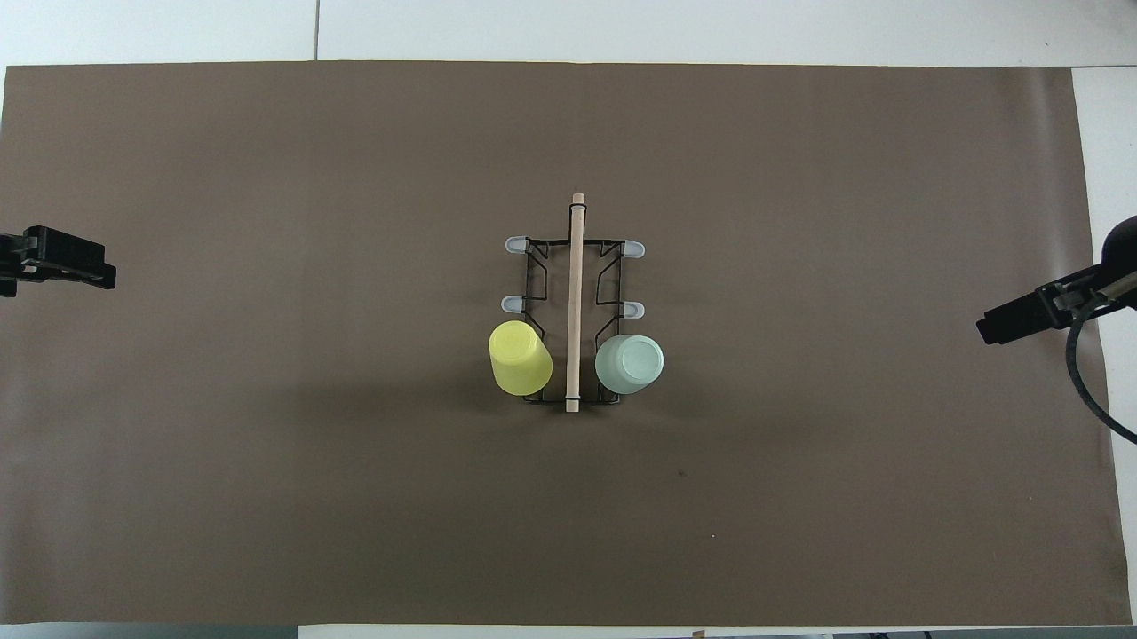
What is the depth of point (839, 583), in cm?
81.5
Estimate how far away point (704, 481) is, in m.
0.835
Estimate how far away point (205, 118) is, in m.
0.891
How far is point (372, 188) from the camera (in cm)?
88.2
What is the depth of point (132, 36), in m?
0.917
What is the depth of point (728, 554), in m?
0.818
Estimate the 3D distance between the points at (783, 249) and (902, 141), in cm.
23.7
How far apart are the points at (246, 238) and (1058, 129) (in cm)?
118.7
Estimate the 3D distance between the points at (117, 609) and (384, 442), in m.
0.409
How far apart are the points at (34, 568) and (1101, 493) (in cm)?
145.0
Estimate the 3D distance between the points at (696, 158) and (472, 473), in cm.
55.1
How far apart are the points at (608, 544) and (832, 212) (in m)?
0.566
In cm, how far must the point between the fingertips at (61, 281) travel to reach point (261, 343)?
30.8
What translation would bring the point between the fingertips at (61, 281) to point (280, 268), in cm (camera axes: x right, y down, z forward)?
4.8, -3.8, 31.4
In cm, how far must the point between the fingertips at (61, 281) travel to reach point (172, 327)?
32.1
